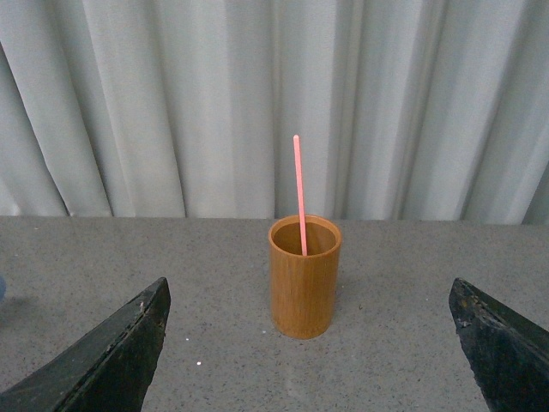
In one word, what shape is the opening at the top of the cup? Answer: Round
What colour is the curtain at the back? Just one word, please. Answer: Grey
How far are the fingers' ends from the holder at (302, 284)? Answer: 10.8 inches
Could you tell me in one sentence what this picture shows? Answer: A brown cup with a thin pink stick in it stands on a speckled grey surface in front of a pale curtain, with two dark gripper fingers at the bottom edges.
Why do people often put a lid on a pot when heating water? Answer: So it boils faster
